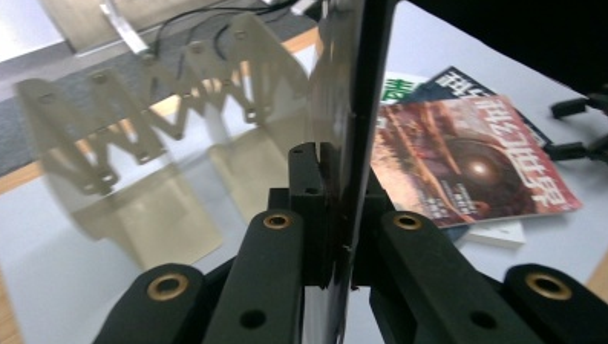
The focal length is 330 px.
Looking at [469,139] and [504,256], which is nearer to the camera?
[504,256]

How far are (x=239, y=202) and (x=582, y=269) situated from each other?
397 mm

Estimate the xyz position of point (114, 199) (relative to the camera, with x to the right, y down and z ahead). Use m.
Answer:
(-0.230, 0.033, 0.398)

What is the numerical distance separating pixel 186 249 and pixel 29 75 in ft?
5.34

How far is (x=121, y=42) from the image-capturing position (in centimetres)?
163.5

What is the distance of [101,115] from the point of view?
0.33 m

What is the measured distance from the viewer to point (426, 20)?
644mm

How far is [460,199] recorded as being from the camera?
0.38 meters

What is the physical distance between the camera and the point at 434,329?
5.3 centimetres

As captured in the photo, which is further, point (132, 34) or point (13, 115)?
point (132, 34)

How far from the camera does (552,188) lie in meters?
0.40

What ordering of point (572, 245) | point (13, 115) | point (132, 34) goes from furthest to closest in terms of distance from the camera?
point (132, 34)
point (13, 115)
point (572, 245)

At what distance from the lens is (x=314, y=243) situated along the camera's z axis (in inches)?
3.27

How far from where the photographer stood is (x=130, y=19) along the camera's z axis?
1.76 m

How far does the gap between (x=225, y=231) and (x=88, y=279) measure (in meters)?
0.15

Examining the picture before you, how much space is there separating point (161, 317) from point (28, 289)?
0.40 meters

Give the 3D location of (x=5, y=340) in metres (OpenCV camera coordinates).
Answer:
(-0.289, 0.163, 0.316)

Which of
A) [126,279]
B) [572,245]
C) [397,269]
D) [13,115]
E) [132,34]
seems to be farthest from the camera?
[132,34]

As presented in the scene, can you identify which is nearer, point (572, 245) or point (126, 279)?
point (126, 279)

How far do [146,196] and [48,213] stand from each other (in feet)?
0.37

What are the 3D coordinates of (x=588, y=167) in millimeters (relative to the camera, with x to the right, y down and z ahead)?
(389, -6, 454)

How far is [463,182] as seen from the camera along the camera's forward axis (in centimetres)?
39.2

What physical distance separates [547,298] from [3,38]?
1.91 metres
